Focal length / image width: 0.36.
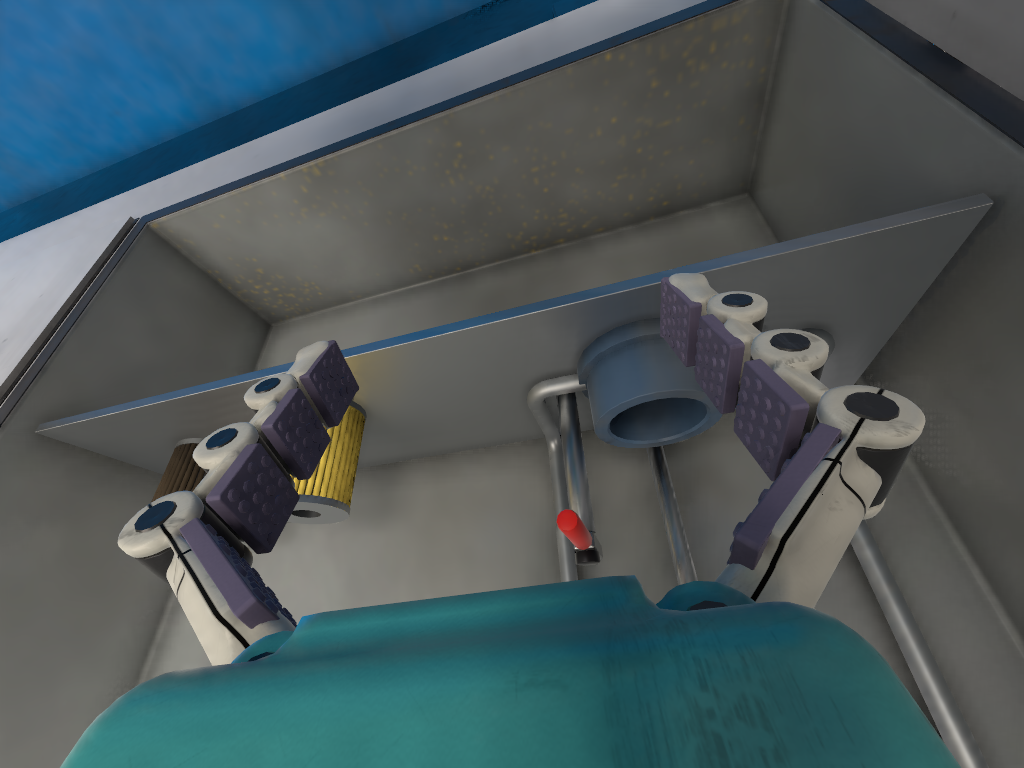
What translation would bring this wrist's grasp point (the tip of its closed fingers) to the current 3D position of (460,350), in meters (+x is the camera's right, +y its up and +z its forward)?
(-0.037, 0.010, 0.178)

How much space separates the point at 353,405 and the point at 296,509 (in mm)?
101

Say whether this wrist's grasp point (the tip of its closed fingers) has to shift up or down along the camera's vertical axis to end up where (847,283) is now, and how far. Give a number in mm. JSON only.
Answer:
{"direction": "up", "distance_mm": 52}

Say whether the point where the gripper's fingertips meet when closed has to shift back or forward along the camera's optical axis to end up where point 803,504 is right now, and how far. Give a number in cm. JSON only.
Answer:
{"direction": "back", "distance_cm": 8.7}

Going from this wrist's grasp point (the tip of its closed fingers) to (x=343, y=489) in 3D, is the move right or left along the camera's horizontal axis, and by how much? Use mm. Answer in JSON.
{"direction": "left", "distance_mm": 140}

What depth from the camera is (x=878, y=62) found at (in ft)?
1.000

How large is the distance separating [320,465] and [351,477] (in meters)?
0.034

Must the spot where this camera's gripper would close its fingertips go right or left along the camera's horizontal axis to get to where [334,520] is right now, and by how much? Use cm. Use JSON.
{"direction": "left", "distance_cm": 15.6}

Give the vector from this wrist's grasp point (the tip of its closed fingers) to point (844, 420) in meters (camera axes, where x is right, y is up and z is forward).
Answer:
(0.064, -0.024, -0.077)

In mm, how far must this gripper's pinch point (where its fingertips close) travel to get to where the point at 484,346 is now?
176

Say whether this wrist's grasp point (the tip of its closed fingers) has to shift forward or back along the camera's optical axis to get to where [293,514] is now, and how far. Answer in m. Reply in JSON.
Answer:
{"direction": "forward", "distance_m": 0.200}

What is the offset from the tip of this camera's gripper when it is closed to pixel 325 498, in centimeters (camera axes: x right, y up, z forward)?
(-14.7, -11.1, 18.1)

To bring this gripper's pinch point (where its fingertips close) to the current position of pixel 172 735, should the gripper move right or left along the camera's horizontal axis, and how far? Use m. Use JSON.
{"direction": "left", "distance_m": 0.028}

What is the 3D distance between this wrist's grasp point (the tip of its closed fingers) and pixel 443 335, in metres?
0.169

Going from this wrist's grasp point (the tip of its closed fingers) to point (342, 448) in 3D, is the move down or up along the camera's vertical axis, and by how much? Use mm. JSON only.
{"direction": "down", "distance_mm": 75}

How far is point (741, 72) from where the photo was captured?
0.447 metres

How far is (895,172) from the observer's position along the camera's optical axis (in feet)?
1.016

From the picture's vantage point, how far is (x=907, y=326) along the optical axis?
12.93 inches

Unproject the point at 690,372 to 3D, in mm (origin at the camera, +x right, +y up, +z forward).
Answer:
(126, 8, 285)
